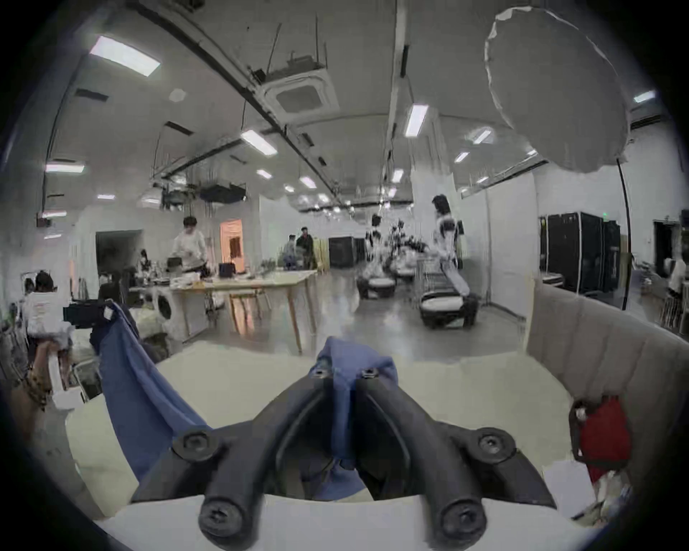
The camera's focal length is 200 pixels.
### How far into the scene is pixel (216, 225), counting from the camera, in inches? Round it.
274 in

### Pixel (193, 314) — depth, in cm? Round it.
226 cm

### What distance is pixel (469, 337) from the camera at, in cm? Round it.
184 cm

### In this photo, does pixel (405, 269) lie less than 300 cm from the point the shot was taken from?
no

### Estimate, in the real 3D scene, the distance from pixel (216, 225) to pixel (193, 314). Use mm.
6162 mm

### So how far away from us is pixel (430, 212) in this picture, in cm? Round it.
519 cm

